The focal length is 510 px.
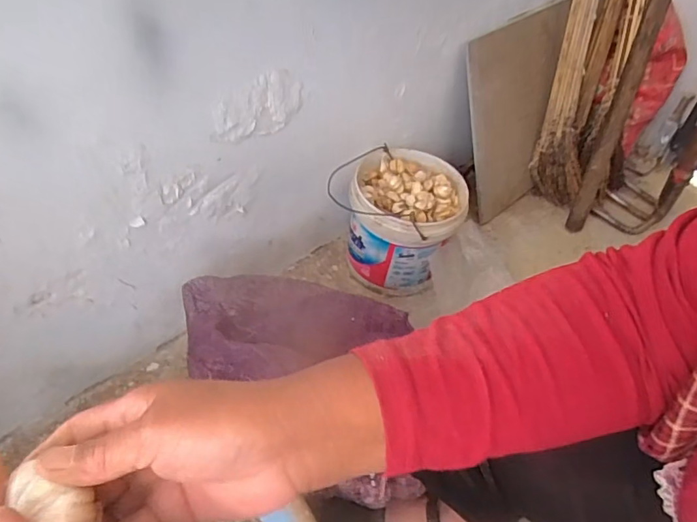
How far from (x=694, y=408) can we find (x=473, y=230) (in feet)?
2.474

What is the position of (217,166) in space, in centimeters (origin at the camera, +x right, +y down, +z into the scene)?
(-18.6, -13.4, 73.1)

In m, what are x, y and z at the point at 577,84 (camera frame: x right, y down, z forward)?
(0.497, -0.383, 1.115)

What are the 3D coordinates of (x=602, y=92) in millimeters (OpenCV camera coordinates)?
(599, -396, 1211)

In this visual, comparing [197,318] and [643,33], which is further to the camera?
[643,33]

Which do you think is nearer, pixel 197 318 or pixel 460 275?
pixel 197 318

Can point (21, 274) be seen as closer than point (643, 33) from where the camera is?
Yes

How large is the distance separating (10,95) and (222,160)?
27.6 cm

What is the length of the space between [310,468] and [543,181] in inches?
42.16

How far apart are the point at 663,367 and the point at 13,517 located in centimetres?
32.4

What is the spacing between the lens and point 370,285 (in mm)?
980

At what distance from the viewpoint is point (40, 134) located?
54.1 centimetres

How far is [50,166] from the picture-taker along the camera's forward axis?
568 mm

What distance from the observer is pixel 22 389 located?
70.6 centimetres

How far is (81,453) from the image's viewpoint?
0.797 feet

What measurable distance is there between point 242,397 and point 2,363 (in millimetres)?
579

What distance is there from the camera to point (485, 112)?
1.061 meters

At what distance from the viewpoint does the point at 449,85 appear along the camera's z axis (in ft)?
3.375

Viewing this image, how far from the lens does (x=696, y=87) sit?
1.190 m

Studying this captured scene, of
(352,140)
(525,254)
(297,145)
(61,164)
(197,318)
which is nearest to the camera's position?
(61,164)

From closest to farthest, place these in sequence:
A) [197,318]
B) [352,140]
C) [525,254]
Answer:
[197,318] < [352,140] < [525,254]

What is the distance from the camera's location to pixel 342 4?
0.689 m

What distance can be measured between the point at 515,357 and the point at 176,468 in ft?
0.585
